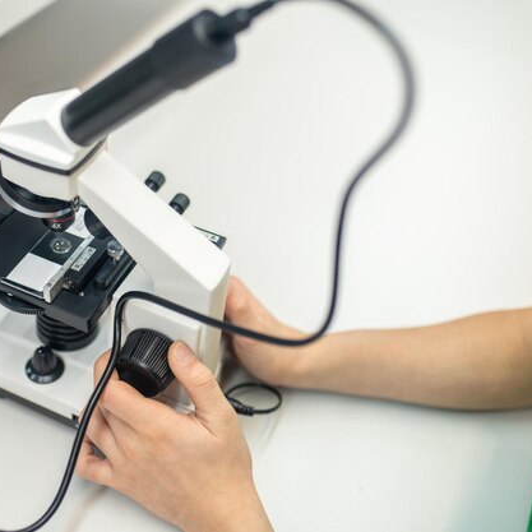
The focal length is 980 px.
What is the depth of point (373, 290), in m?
0.91
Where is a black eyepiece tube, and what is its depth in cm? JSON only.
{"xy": [149, 78], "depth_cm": 57.4}
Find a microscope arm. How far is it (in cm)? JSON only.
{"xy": [160, 254], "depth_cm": 68.0}
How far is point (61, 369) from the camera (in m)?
0.79
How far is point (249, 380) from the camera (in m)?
0.84
